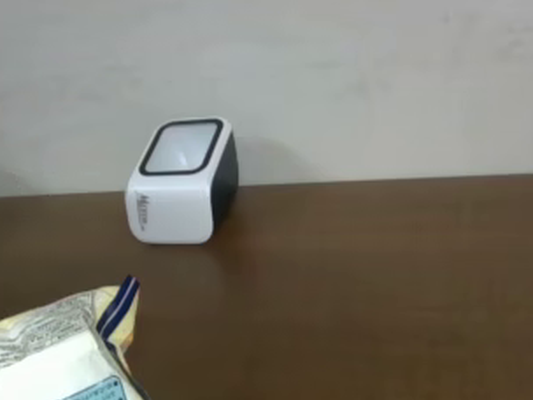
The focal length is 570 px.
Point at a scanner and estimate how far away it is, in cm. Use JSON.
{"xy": [181, 185], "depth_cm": 53.9}
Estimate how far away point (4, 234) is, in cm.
66.6
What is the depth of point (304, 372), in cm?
37.6
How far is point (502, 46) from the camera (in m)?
0.530
